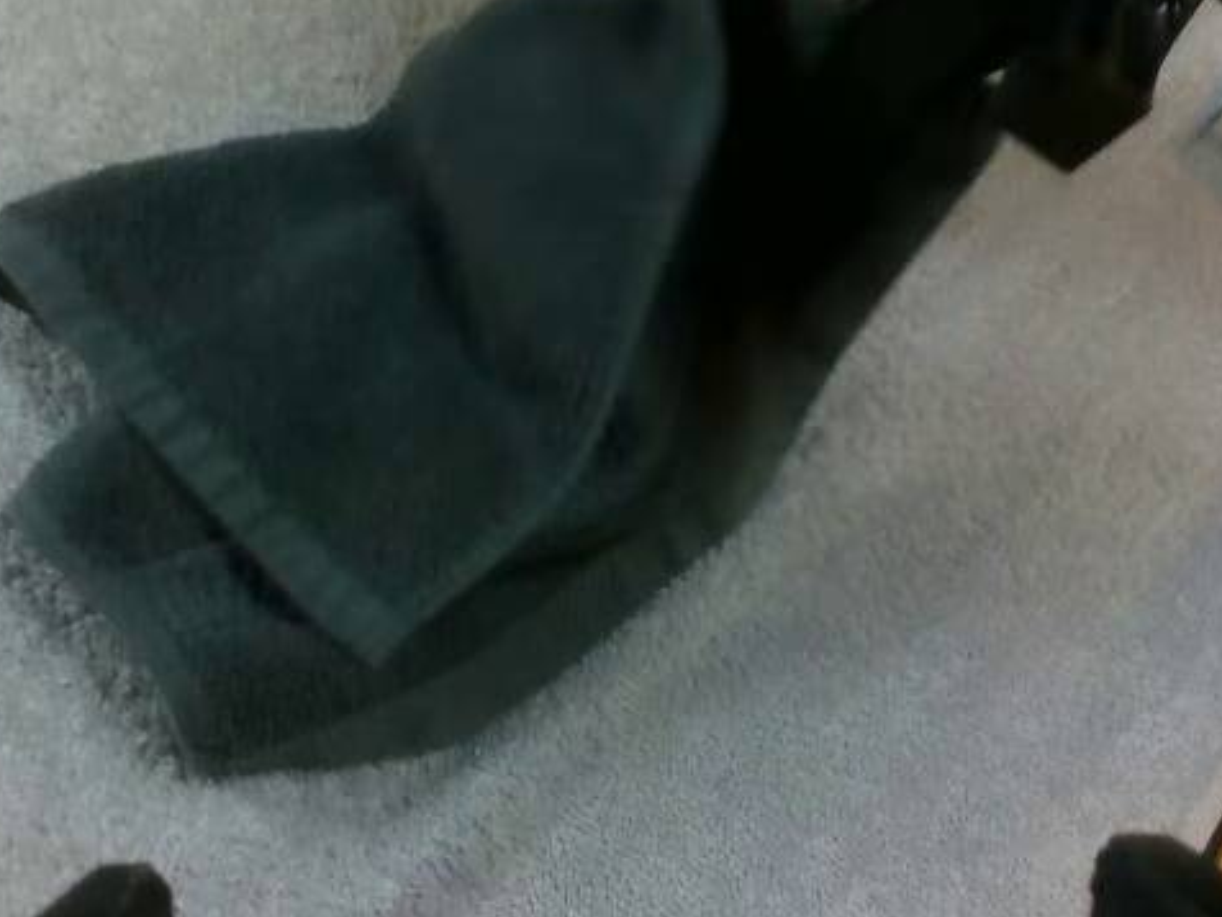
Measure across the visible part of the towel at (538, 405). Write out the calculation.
Real size ≈ 15.4 cm
Opposite edges: (400, 81), (628, 615)
Size in the image = √((628 - 400)² + (615 - 81)²) = 581 px
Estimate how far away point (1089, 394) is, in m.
0.470
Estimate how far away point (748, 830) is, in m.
0.369
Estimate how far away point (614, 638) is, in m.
0.379
